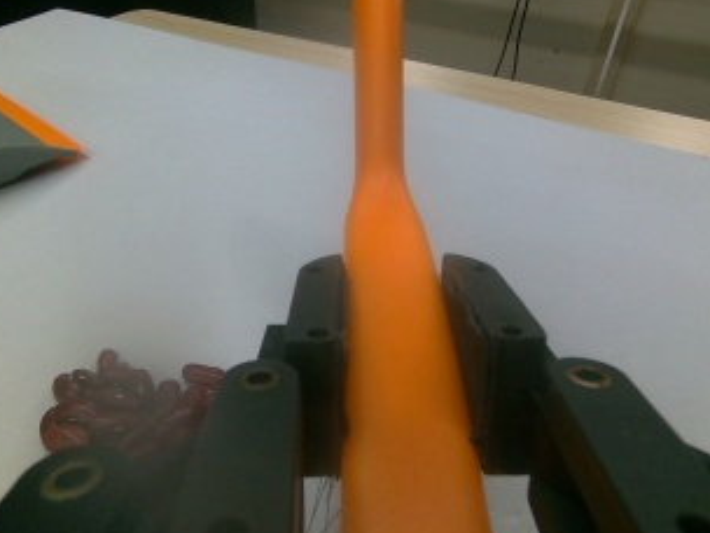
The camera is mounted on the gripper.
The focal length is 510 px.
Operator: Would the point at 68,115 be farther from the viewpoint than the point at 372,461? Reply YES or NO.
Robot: YES
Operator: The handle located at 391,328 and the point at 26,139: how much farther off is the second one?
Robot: About 21.0 cm.
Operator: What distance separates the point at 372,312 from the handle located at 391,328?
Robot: Looks like 0.5 cm.
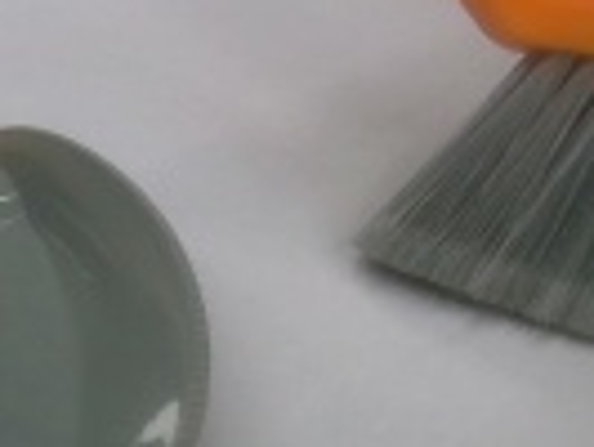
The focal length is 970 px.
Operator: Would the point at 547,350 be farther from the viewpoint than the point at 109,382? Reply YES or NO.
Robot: YES
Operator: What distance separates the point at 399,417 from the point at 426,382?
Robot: Looks like 1.4 cm.
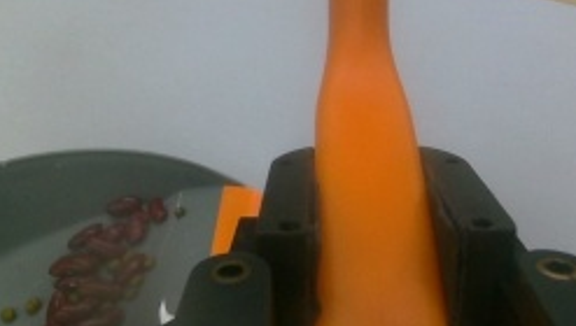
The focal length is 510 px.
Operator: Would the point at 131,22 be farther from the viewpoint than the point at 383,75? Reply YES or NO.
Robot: YES
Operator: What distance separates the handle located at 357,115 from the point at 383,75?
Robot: Looks like 2.5 cm.
